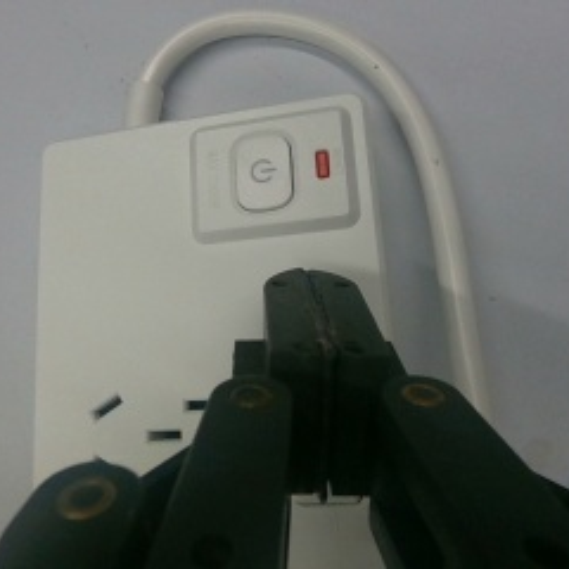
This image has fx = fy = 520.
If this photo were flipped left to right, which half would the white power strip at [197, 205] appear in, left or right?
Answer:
Right.
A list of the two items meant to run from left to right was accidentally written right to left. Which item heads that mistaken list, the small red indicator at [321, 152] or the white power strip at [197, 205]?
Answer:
The small red indicator.
